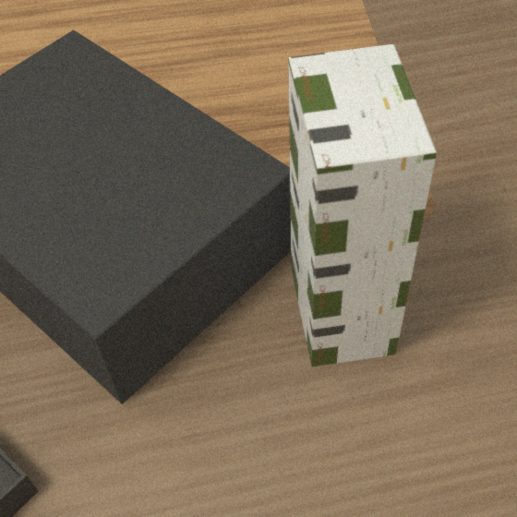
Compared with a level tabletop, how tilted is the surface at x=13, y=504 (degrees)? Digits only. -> 90
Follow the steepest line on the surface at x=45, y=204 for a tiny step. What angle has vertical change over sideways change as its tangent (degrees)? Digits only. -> 0
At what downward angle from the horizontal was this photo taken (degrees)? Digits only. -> 53
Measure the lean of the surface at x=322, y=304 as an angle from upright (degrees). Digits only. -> 0
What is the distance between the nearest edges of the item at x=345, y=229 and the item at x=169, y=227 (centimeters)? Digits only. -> 1
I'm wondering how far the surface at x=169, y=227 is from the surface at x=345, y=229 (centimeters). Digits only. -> 11
